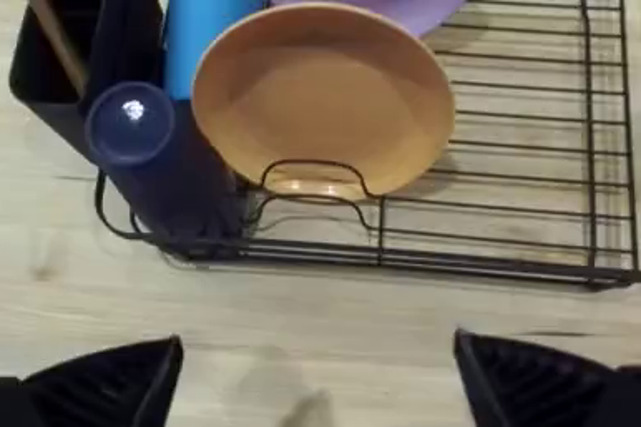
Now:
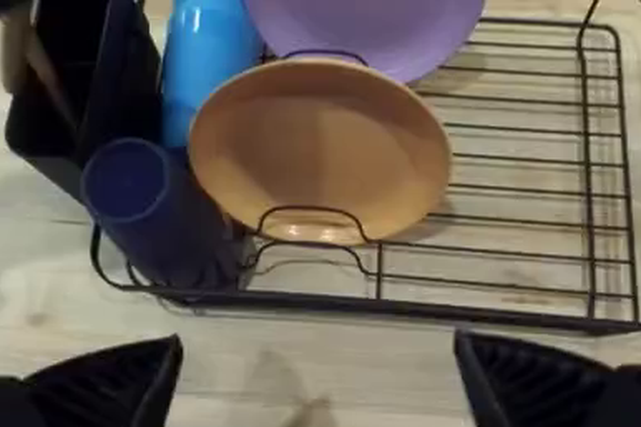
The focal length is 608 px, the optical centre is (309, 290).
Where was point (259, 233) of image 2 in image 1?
[262, 188]
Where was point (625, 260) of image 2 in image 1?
[625, 216]
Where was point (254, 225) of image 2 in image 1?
[257, 179]
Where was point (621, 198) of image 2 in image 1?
[623, 156]
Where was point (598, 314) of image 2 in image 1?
[598, 267]
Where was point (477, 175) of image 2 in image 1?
[480, 132]
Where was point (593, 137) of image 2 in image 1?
[596, 95]
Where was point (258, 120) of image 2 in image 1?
[262, 70]
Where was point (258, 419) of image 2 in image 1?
[260, 371]
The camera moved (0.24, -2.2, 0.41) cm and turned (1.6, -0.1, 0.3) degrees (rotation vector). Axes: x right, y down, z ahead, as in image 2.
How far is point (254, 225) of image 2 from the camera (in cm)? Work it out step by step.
In image 1: (257, 179)
Lens distortion: small
Without the rotation = (257, 179) rotated by (-1.6, 0.1, -0.3) degrees = (258, 197)
Disparity in y = 197 − 225 = -28 px
Pixels from centre = 197 − 290 = -93 px
Depth = (focal length × move down − pixels from centre × move ahead) ÷ disparity = (608 × (-2.2) − (-93) × 0.41) ÷ (-28) = (-1337.6 − (-38.13)) ÷ (-28) = -1299.47 ÷ (-28) = 46.4 cm
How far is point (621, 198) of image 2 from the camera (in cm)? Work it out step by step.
In image 1: (623, 156)
Lens distortion: small
Without the rotation = (623, 156) rotated by (-1.6, 0.1, -0.3) degrees = (622, 172)
Disparity in y = 172 − 198 = -26 px
Pixels from centre = 172 − 290 = -118 px
Depth = (focal length × move down − pixels from centre × move ahead) ÷ disparity = (608 × (-2.2) − (-118) × 0.41) ÷ (-26) = (-1337.6 − (-48.38)) ÷ (-26) = -1289.22 ÷ (-26) = 49.6 cm
